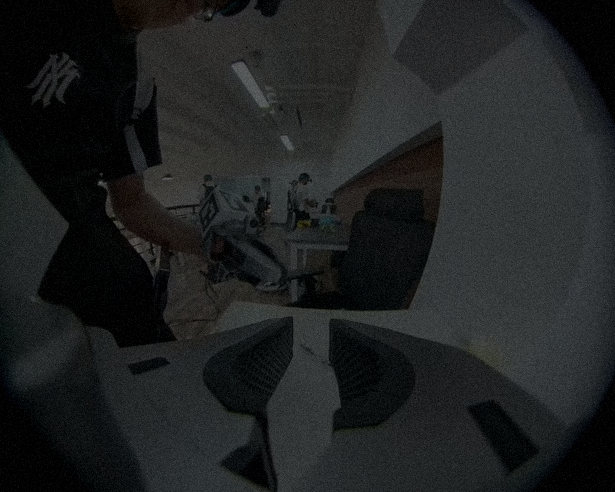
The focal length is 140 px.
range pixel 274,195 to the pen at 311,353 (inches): 197.4
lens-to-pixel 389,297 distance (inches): 25.0
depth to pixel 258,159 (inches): 173.3
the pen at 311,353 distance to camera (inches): 9.6
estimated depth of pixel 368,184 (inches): 61.3
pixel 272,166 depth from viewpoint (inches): 176.8
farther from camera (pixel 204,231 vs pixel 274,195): pixel 274,195
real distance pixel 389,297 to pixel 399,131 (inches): 36.7
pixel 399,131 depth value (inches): 24.8
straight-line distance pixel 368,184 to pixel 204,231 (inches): 68.9
